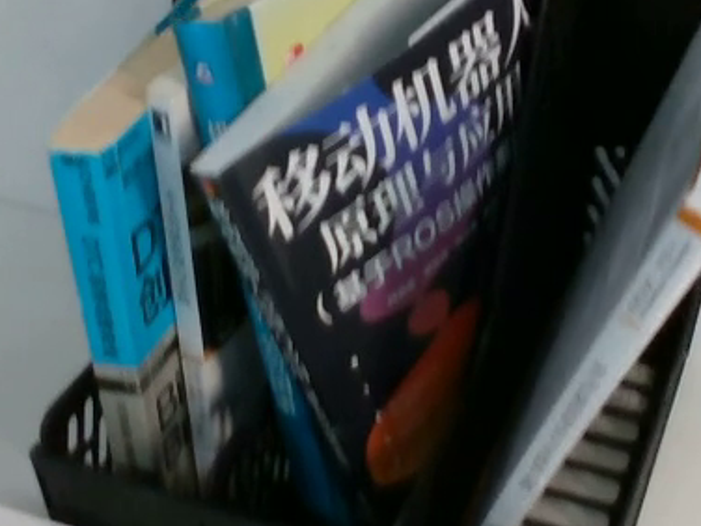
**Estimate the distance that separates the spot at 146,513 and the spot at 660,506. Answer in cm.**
26.5 cm

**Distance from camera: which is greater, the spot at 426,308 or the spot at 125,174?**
the spot at 426,308

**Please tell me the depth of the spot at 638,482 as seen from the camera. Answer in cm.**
45.9 cm

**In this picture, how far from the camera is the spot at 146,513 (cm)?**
47.6 cm

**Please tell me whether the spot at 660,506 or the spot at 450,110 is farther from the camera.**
the spot at 660,506

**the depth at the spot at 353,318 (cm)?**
45.2 cm

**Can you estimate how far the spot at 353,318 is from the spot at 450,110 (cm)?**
8.9 cm

